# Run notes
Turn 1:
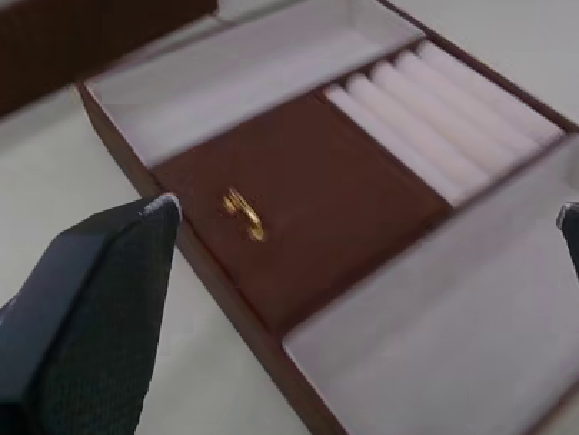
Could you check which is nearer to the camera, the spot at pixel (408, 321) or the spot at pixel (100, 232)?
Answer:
The spot at pixel (100, 232)
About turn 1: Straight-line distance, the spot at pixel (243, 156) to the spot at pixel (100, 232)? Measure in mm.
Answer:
Approximately 140 millimeters
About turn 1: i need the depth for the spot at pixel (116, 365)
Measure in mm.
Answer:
Approximately 76 millimeters
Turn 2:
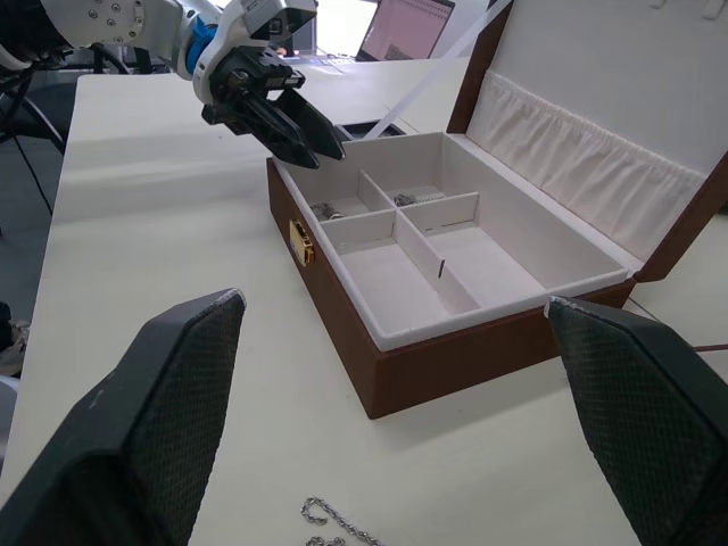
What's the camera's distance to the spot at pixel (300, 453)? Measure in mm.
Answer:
Approximately 223 millimeters
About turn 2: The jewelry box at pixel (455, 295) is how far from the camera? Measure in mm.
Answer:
Approximately 293 millimeters
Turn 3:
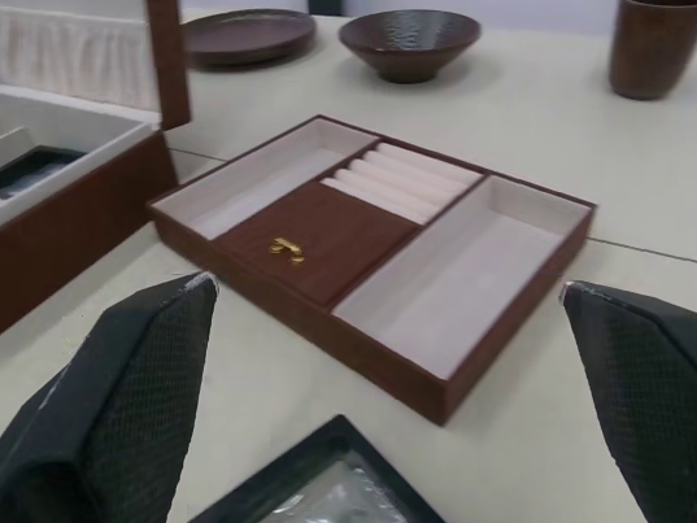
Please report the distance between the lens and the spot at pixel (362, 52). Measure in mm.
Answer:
Approximately 470 millimeters
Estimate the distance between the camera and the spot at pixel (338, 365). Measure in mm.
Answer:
Approximately 240 millimeters
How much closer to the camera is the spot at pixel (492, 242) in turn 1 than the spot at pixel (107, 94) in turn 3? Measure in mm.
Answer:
142 millimeters
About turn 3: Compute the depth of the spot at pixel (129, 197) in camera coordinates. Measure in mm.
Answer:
Approximately 314 millimeters
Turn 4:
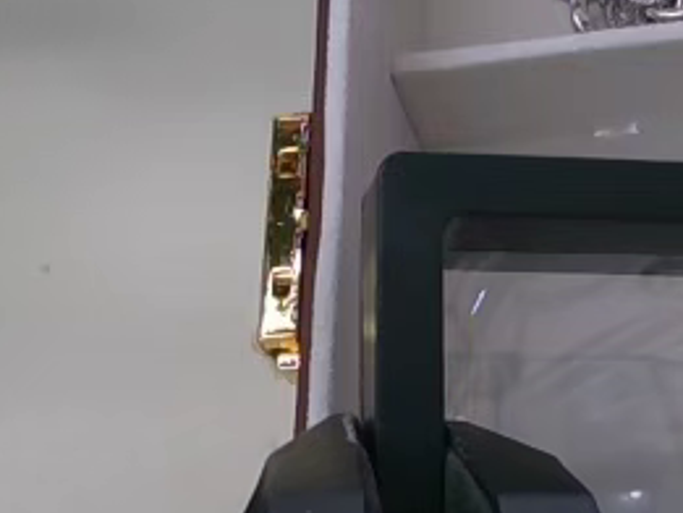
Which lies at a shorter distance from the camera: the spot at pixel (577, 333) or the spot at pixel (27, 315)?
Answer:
The spot at pixel (577, 333)
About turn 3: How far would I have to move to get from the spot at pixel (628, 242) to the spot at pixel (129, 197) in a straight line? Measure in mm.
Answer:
Approximately 302 millimeters
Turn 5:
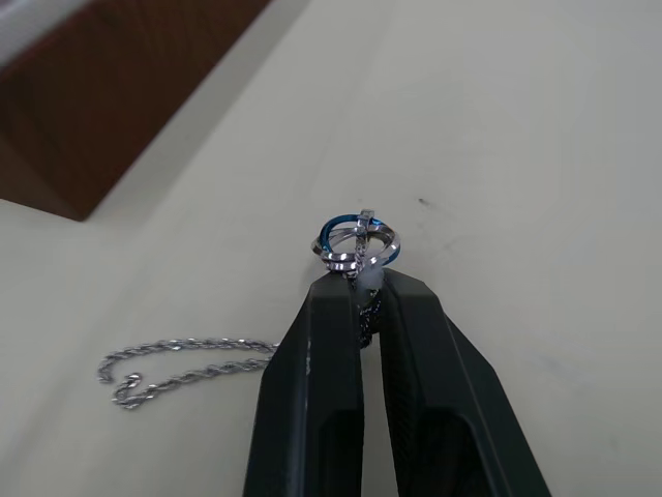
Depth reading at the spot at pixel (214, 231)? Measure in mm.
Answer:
Approximately 133 millimeters
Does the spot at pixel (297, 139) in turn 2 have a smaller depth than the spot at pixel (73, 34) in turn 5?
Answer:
No
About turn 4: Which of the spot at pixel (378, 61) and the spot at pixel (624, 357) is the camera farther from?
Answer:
The spot at pixel (378, 61)
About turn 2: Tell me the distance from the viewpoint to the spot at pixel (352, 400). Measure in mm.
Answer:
Approximately 249 millimeters
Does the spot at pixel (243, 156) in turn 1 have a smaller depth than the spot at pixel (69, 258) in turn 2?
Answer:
Yes
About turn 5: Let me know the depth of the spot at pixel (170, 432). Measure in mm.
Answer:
Approximately 97 millimeters
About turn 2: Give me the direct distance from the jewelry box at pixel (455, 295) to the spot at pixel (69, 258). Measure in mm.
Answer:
Approximately 284 millimeters
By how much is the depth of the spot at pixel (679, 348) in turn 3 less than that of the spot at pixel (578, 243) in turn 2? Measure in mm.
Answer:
221 millimeters
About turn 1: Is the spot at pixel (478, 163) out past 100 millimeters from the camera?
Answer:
Yes
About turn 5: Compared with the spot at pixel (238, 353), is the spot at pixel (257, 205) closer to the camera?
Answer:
No
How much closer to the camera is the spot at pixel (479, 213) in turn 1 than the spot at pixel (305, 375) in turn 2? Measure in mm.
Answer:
50 millimeters
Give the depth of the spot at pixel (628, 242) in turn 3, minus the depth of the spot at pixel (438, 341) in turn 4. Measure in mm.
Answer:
192 millimeters
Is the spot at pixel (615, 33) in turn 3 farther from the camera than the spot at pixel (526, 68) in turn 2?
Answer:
Yes
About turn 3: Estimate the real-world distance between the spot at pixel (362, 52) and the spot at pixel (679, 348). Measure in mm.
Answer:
Approximately 451 millimeters
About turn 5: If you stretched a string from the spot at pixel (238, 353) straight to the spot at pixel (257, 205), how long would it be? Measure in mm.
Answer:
Approximately 53 millimeters
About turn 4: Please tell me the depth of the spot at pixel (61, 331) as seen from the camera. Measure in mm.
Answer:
Approximately 200 millimeters
